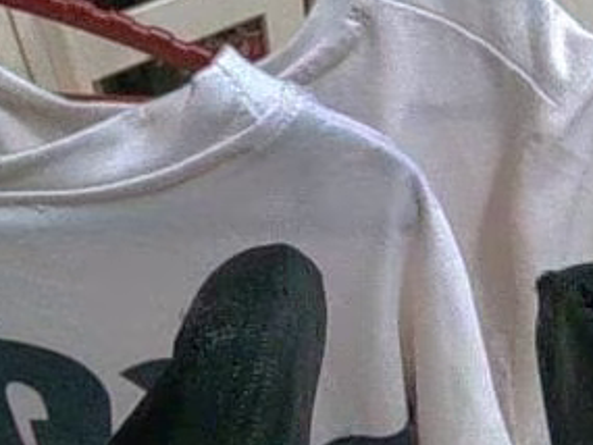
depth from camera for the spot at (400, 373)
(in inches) 11.1
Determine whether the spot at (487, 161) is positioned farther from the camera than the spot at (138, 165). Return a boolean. true
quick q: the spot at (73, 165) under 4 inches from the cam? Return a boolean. false
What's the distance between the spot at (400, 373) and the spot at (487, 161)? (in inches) 3.0
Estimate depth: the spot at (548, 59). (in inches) 10.1
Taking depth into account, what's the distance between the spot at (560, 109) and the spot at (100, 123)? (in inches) 5.5
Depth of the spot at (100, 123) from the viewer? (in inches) 9.4
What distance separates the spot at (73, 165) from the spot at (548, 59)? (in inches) 5.7
